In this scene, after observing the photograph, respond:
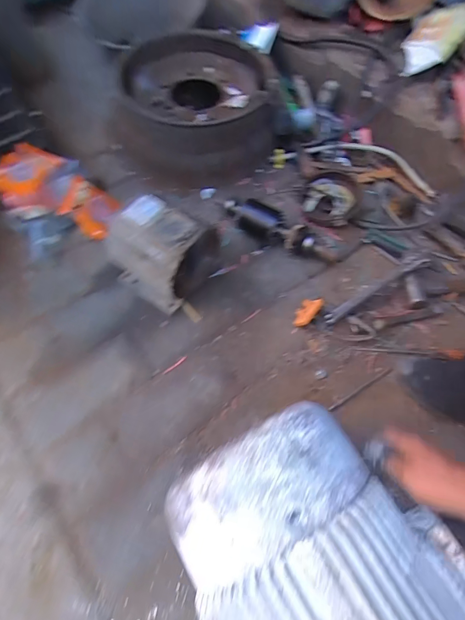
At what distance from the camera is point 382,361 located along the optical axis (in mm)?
676

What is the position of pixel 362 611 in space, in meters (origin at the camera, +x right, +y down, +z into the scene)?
(0.116, 0.269, 0.302)

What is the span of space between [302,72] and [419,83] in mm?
350

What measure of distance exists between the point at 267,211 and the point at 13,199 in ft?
1.94

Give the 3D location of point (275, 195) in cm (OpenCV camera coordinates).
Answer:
(11.5, -30.3, 89.7)

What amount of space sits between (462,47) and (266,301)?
71.0 centimetres

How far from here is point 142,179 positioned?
0.91 meters

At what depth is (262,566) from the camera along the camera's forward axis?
321 millimetres

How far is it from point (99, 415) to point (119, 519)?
177 millimetres

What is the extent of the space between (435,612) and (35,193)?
38.00 inches

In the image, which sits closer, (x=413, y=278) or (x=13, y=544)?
(x=13, y=544)

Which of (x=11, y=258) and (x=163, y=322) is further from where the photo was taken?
(x=11, y=258)

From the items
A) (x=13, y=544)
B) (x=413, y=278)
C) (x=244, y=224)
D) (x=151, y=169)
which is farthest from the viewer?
(x=151, y=169)

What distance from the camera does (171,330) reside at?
703 mm

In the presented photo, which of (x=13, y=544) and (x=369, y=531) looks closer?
(x=369, y=531)

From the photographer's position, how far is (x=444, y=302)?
0.73 meters

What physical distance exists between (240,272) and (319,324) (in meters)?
0.21

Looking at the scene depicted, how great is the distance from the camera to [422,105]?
813 mm

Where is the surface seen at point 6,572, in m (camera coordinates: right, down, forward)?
(-0.349, 0.406, 0.523)

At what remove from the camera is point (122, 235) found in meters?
0.62

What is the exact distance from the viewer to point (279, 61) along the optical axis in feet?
3.50

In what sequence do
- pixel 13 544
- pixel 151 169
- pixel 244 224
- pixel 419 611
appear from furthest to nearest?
pixel 151 169 → pixel 244 224 → pixel 13 544 → pixel 419 611

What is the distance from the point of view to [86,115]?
1056 millimetres
